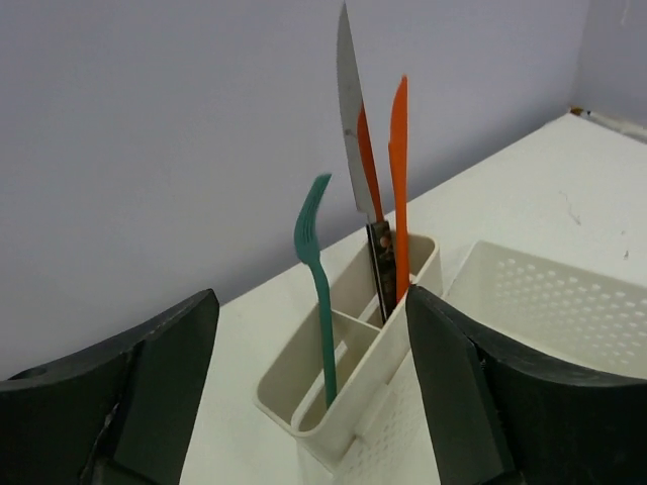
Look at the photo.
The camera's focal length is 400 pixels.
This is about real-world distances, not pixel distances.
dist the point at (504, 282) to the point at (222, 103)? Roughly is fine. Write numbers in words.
Twenty-five centimetres
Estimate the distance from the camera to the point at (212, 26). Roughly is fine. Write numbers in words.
Twenty-nine centimetres
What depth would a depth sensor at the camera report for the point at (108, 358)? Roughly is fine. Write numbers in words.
Eight centimetres
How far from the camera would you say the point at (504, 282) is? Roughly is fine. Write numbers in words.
Twenty-seven centimetres
